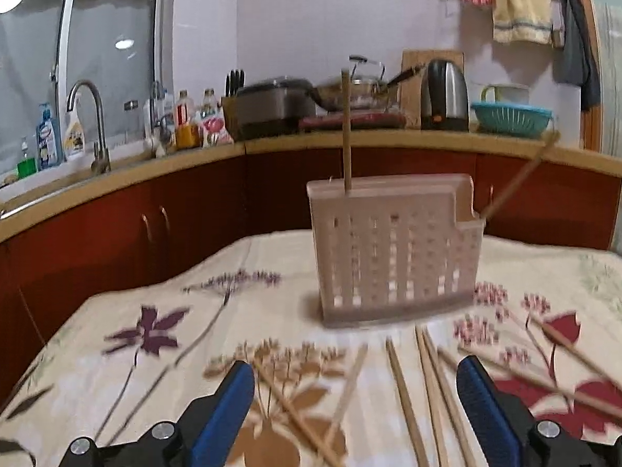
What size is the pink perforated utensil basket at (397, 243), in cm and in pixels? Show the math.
Actual span ≈ 15.7 cm
Opposite edges: (392, 176), (408, 318)
Apparent span = √((408 − 392)² + (318 − 176)²) = 143 px
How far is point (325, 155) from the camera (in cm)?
84.7
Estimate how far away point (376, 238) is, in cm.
30.2
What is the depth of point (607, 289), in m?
0.381
